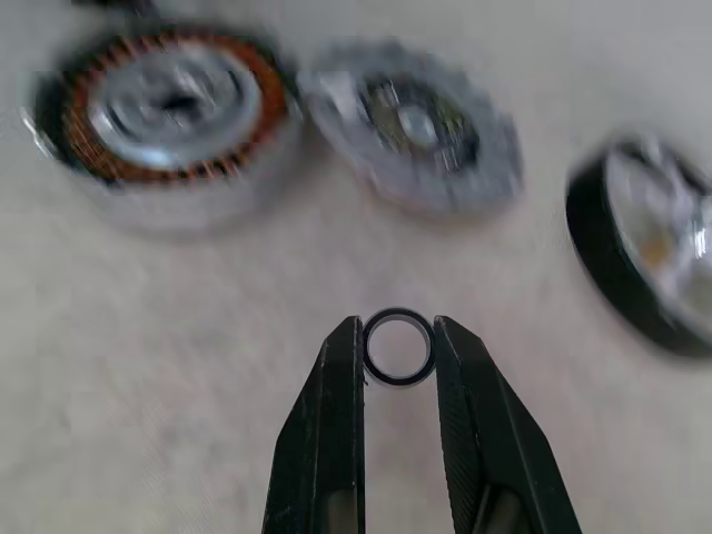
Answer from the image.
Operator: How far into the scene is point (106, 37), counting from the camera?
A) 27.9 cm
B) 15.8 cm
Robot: B
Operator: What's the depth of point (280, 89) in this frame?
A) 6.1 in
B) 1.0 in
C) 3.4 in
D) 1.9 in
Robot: A
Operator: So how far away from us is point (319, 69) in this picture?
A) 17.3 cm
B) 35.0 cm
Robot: A
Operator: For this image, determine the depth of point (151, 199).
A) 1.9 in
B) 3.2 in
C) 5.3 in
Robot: C
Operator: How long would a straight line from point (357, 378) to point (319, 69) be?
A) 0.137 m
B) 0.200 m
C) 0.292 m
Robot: A
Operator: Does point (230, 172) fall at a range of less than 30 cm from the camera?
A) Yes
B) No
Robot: A
